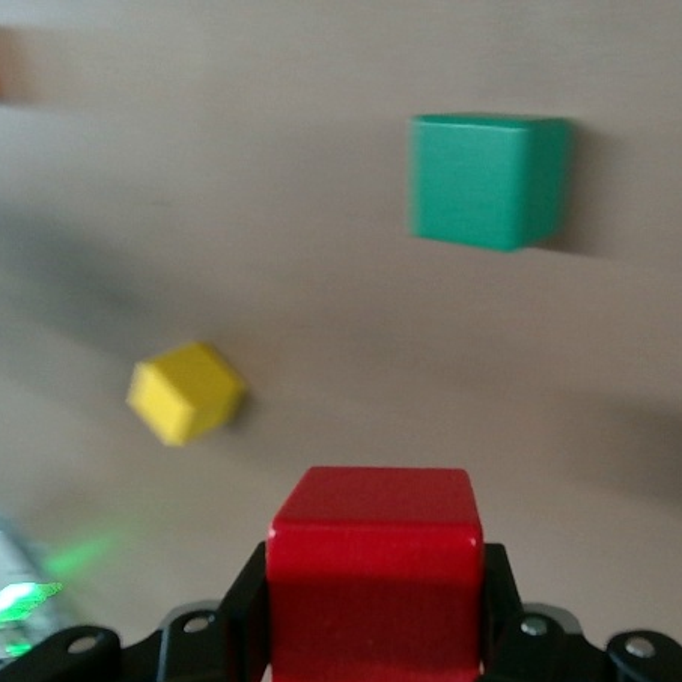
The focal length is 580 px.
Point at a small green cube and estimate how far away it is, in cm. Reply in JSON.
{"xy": [488, 172], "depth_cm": 22.0}
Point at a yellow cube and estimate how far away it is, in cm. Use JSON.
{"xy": [187, 392], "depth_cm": 39.9}
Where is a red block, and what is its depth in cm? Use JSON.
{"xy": [375, 550], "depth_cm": 13.5}
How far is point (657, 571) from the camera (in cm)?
30.2
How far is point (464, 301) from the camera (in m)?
0.305
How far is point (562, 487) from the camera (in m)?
0.314
